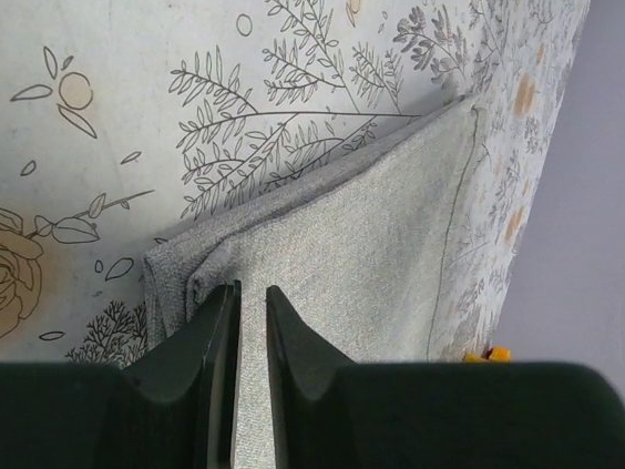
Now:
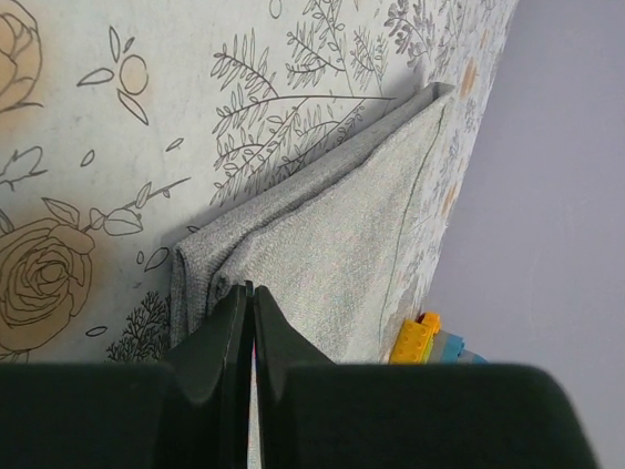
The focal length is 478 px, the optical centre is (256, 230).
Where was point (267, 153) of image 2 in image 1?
[250, 169]
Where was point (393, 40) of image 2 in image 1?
[409, 56]
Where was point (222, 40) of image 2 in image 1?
[179, 58]
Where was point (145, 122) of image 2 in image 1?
[93, 135]
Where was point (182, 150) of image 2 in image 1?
[140, 163]
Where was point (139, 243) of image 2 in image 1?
[95, 252]
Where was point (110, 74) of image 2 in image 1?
[47, 90]
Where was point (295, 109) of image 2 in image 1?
[282, 125]
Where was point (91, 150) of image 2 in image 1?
[32, 160]
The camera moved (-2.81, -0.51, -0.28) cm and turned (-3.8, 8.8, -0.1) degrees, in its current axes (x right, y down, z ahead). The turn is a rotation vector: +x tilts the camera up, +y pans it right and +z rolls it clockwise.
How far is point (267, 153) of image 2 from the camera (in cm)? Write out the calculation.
Match in image 1: (250, 169)
Lens distortion: small
Corrected for the turn = (250, 169) rotated by (3.8, -8.8, 0.1) degrees = (175, 135)
Parallax in x = 175 - 267 = -92 px
Pixels from centre = 175 - 256 = -81 px
Depth = (focal length × move right - pixels from centre × move ahead) / parallax = (478 × (-2.81) - (-81) × (-0.28)) / (-92) = (-1343.18 - 22.68) / (-92) = -1365.86 / (-92) = 14.8 cm
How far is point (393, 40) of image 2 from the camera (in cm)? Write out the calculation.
Match in image 1: (409, 56)
Lens distortion: small
Corrected for the turn = (409, 56) rotated by (3.8, -8.8, 0.1) degrees = (334, 26)
Parallax in x = 334 - 393 = -59 px
Pixels from centre = 334 - 256 = 78 px
Depth = (focal length × move right - pixels from centre × move ahead) / parallax = (478 × (-2.81) - 78 × (-0.28)) / (-59) = (-1343.18 - (-21.84)) / (-59) = -1321.34 / (-59) = 22.4 cm
